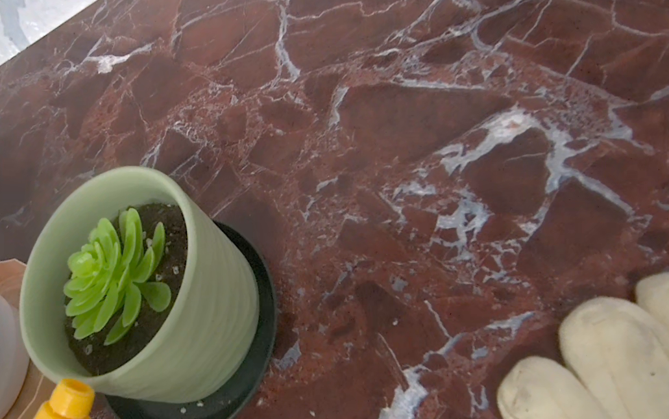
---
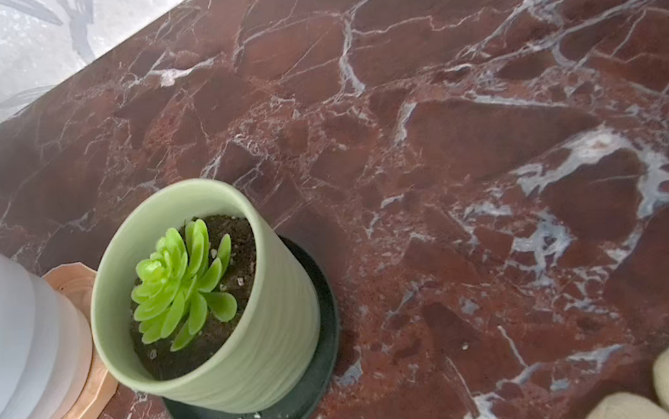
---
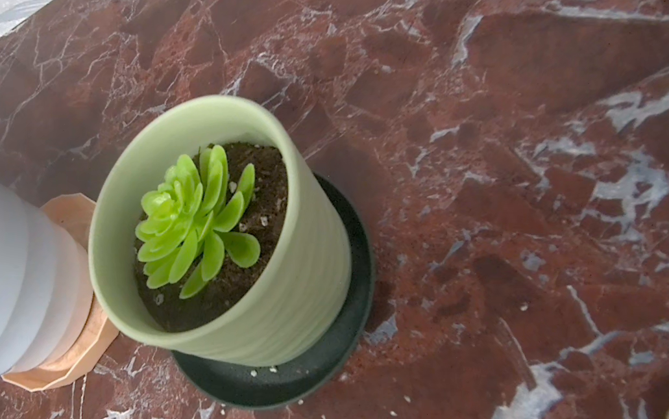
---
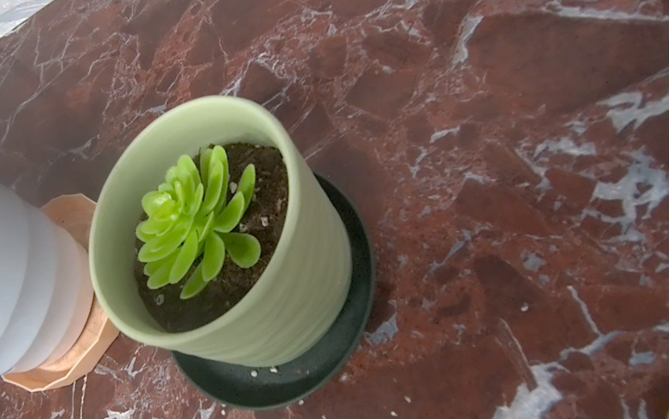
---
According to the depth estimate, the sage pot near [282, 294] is 16.2 centimeters from the camera.
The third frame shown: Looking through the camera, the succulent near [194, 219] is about 17.8 centimeters away.
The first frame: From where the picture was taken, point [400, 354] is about 24.2 centimeters away.
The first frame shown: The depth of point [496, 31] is 30.8 centimeters.
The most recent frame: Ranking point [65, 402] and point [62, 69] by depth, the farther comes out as point [62, 69].
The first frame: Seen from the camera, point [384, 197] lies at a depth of 27.8 centimeters.
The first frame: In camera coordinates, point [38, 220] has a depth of 33.3 centimeters.
